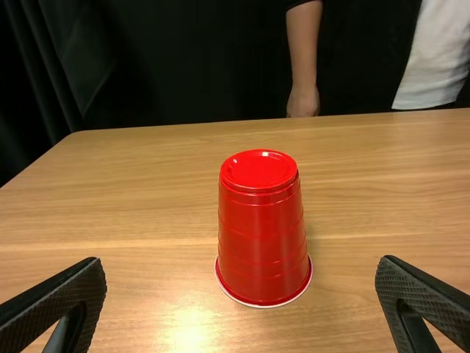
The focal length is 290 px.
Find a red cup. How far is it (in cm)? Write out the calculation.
Pixel: (263, 262)
Endpoints: (247, 150), (269, 306)
Span in the image = √((269 - 247)² + (306 - 150)²) = 158 px
Physical span ≈ 13.6 cm
Distance = focal length × physical span / span in the image = 290 × 13.6 / 158 = 25.0 cm
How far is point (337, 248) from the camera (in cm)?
29.6
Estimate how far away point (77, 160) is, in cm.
51.2
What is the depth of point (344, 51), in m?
0.587
